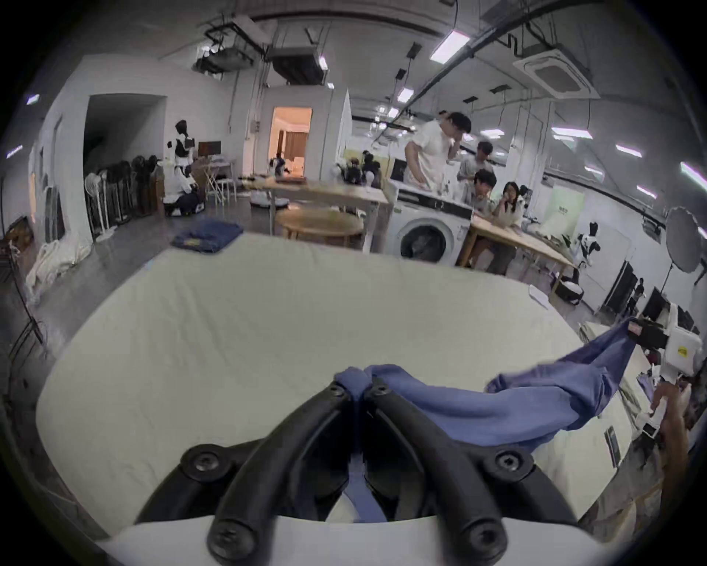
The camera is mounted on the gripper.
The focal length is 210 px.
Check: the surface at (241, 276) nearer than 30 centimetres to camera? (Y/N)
N.
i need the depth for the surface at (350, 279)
Around 70 centimetres.
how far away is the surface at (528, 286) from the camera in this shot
Around 101 centimetres.
